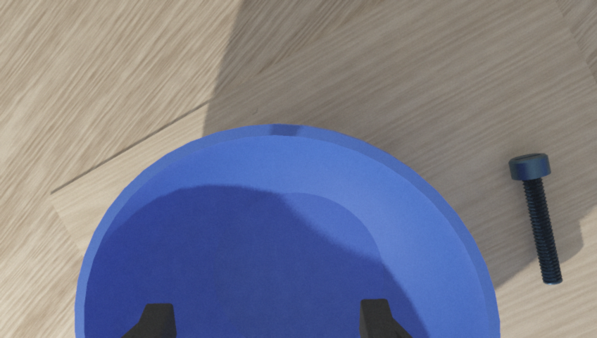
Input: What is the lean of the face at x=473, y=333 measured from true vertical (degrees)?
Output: approximately 6 deg
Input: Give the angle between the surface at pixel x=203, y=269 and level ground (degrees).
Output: approximately 39 deg
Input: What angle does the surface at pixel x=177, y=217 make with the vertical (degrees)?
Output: approximately 35 deg
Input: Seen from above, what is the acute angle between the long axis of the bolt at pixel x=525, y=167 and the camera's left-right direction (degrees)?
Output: approximately 76 deg
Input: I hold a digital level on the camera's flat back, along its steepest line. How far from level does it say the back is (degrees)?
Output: approximately 10 deg
